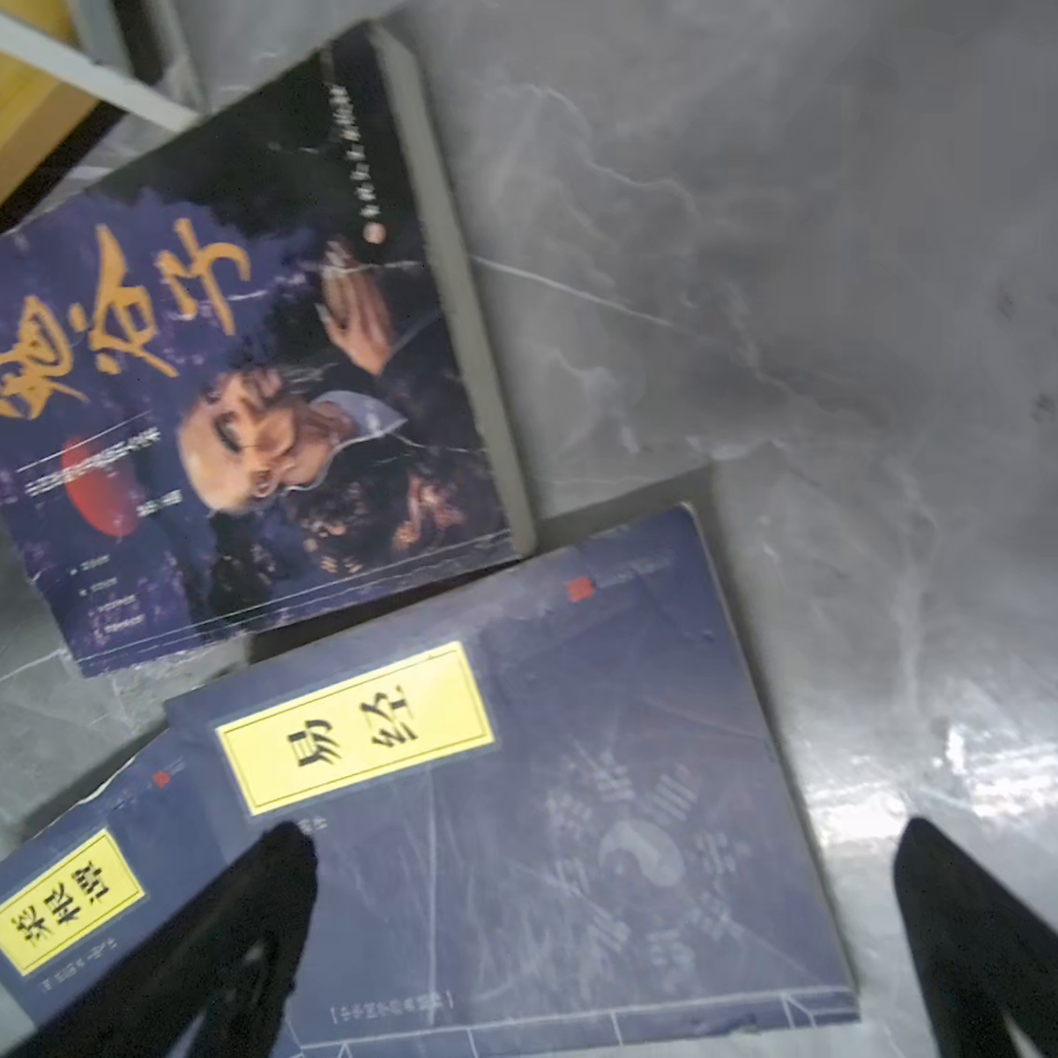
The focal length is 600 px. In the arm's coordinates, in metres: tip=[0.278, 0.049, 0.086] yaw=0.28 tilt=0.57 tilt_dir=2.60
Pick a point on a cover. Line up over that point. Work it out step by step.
Cover: at (191, 358)
Where the gripper would land: (692, 700)
Offset right in the image ≈ -0.166 m
Offset up in the image ≈ 0.092 m
Image right, in the arm's axes = (cos(yaw), sin(yaw)) = (cos(0.28), sin(0.28)) = (0.961, 0.276)
Image up, in the arm's axes = (-sin(yaw), cos(yaw)) = (-0.276, 0.961)
Move = offset right · image right + offset up · image up = -0.166 · (0.961, 0.276) + 0.092 · (-0.276, 0.961) = (-0.185, 0.043) m
Goal = tip + move = (0.278, 0.049) + (-0.185, 0.043) = (0.093, 0.092) m
Length of the move = √((-0.185)² + 0.043²) = 0.190 m
Lined up before the move (within 0.02 m)? 0.190 ≥ 0.02, so no
